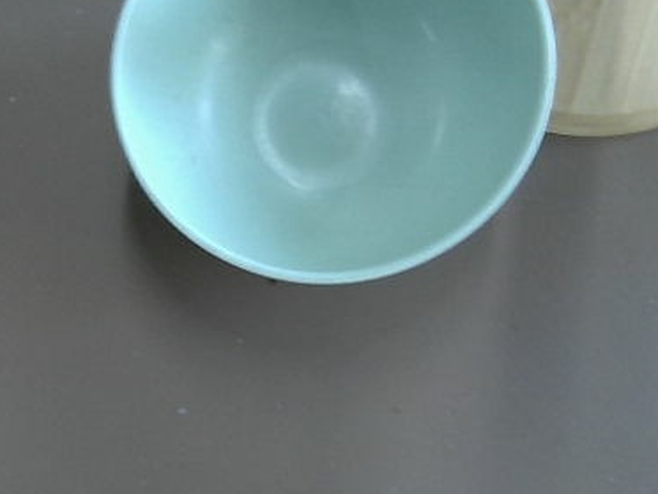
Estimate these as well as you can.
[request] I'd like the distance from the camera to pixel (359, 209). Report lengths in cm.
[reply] 28.6 cm.
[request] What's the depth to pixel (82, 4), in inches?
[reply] 12.3 in.
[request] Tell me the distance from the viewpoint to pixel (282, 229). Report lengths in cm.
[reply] 27.6 cm.
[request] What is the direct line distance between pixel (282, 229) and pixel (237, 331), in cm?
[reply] 4.7 cm.
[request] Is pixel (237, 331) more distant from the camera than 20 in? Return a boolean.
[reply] False
